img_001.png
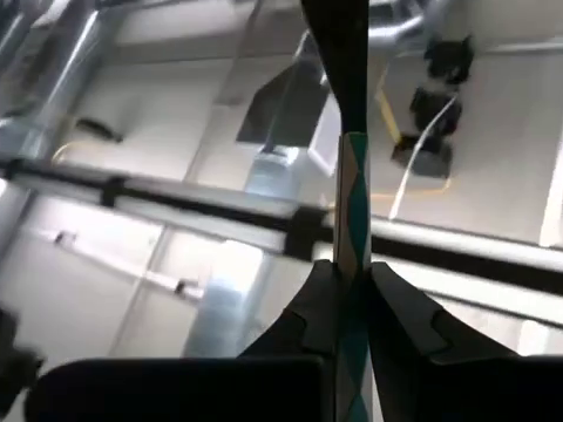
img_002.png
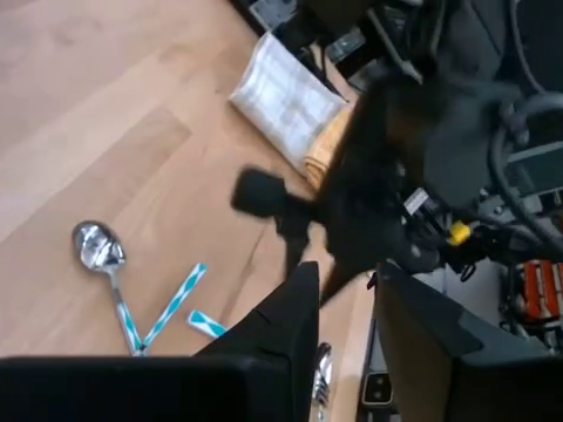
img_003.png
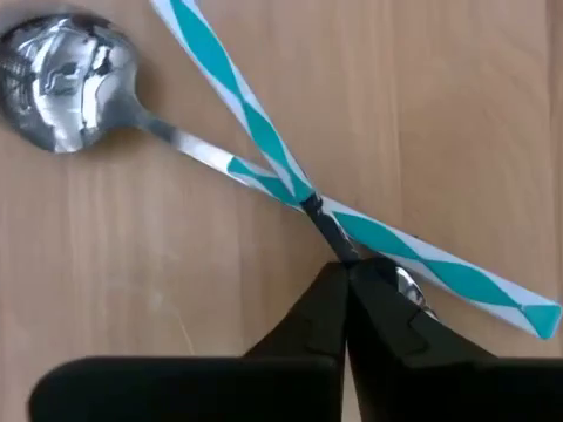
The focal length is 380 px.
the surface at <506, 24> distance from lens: 0.10 m
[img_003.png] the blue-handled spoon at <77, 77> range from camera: 0.10 m
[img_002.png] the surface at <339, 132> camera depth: 0.64 m
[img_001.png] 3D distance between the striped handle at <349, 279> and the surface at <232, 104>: 3.22 m
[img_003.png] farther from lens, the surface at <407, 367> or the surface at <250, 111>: the surface at <250, 111>
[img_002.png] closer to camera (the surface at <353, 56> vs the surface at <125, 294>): the surface at <125, 294>
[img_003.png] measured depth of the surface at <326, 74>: 0.10 m
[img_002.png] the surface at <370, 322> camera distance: 0.58 m
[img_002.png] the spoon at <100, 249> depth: 0.34 m
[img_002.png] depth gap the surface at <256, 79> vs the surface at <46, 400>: 0.51 m
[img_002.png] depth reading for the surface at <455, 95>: 0.21 m
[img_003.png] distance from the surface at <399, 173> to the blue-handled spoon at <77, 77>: 0.08 m
